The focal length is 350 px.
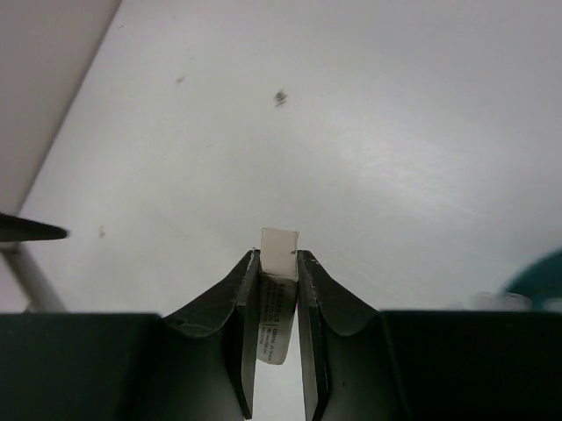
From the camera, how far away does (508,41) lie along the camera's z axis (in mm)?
309

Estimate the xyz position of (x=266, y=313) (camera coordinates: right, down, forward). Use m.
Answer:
(-0.004, 0.040, 0.131)

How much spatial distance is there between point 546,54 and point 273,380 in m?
0.388

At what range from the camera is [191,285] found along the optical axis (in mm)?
425

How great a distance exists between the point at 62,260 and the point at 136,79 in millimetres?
329

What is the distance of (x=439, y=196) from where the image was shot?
30.9cm

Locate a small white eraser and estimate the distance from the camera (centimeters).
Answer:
(278, 239), 13.8 centimeters

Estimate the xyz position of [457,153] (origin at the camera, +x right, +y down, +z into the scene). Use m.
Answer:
(0.162, -0.051, 0.310)

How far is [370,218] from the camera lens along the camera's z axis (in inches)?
13.23

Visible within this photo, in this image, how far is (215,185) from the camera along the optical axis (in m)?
0.442

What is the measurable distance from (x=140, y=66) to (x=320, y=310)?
0.618 metres

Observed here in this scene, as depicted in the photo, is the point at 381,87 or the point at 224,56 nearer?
the point at 381,87

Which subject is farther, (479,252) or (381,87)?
(381,87)

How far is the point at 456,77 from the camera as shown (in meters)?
0.325

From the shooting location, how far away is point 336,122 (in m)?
0.377

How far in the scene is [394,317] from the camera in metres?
0.034

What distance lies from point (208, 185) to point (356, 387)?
42.0cm

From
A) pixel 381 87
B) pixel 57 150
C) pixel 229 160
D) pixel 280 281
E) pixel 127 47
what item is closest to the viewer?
pixel 280 281
